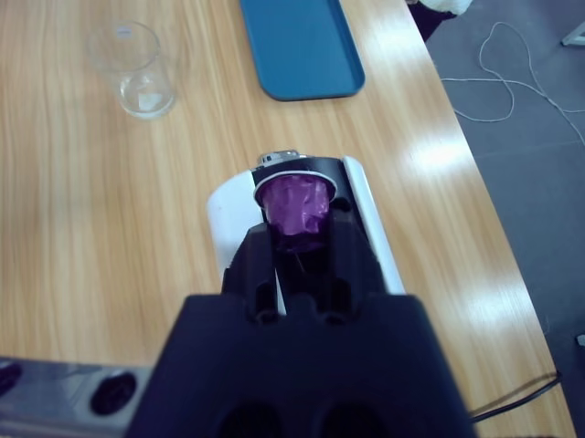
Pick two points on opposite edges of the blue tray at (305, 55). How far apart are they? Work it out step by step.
Real size ≈ 16.8 cm
Opposite edges: (252, 51), (354, 44)
Size in the image = √((354 − 252)² + (51 − 44)²) = 102 px
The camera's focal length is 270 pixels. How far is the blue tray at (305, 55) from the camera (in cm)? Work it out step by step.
Distance from the camera = focal length × real size ÷ size in the image = 270 × 16.8 ÷ 102 = 44.5 cm
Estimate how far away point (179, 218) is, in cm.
33.3
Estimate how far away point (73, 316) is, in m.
0.287
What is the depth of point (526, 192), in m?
1.461
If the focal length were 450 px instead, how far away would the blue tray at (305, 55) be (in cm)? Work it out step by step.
Distance from the camera = focal length × real size ÷ size in the image = 450 × 16.8 ÷ 102 = 74.1 cm
